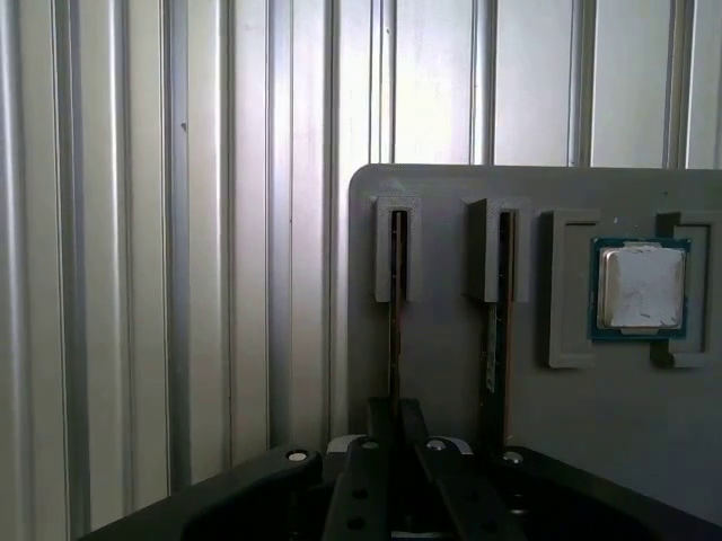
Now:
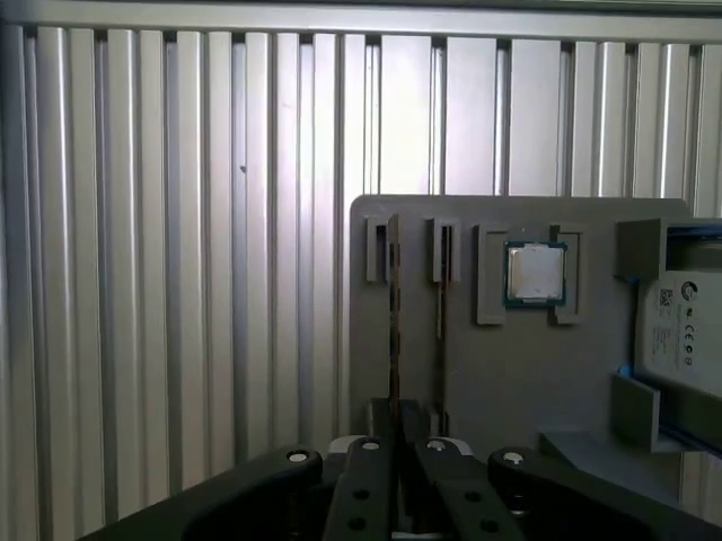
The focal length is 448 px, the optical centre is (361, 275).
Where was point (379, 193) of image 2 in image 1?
[394, 159]
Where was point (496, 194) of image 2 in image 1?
[572, 164]
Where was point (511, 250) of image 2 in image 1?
[604, 252]
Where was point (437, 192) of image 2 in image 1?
[481, 158]
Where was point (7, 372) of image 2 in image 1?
out of view
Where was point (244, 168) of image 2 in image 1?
[185, 124]
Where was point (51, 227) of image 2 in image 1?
out of view
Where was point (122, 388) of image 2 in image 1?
out of view
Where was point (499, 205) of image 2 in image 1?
[584, 182]
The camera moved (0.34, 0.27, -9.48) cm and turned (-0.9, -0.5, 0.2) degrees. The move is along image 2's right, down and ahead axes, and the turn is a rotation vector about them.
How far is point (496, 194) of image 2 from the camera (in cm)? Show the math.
Same point in image 1: (572, 164)
Lens distortion: small
With the camera's turn undone = (572, 164) rotated by (0.9, 0.5, -0.2) degrees = (577, 155)
Parallax in x = 577 - 496 = 81 px
Pixels from centre = 577 - 361 = 216 px
Depth = (focal length × move right - pixels from centre × move ahead) / parallax = (448 × 0.34 - 216 × (-9.48)) / 81 = (152.32 - (-2047.68)) / 81 = 2200 / 81 = 27.2 cm
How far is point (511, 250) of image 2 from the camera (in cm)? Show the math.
Same point in image 1: (604, 252)
Lens distortion: small
With the camera's turn undone = (604, 252) rotated by (0.9, 0.5, -0.2) degrees = (609, 244)
Parallax in x = 609 - 511 = 98 px
Pixels from centre = 609 - 361 = 248 px
Depth = (focal length × move right - pixels from centre × move ahead) / parallax = (448 × 0.34 - 248 × (-9.48)) / 98 = (152.32 - (-2351.04)) / 98 = 2503.36 / 98 = 25.5 cm
